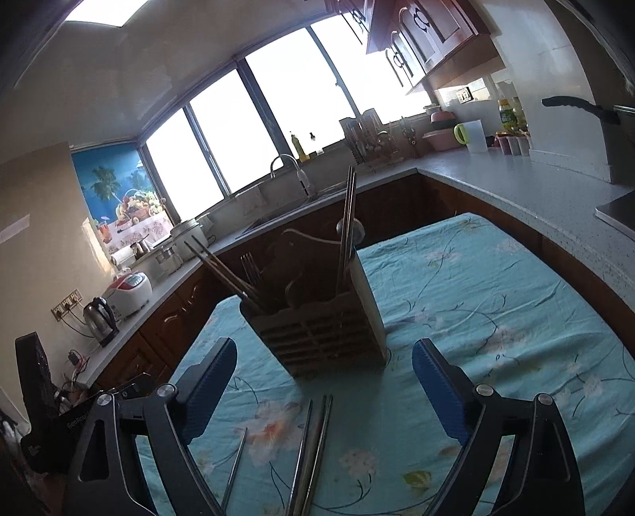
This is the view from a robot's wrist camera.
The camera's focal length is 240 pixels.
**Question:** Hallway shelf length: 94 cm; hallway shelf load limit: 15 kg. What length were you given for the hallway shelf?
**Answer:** The hallway shelf is 94 cm long.

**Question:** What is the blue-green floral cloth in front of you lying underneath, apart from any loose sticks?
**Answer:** The cloth is under a slatted holder with utensils standing in it.

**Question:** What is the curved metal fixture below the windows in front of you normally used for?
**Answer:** It is normally used for running water into the sink.

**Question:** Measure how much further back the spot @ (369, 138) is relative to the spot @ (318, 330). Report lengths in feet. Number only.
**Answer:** 3.6

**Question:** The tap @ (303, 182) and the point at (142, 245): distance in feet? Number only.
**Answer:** 4.5

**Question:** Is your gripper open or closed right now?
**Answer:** It is open.

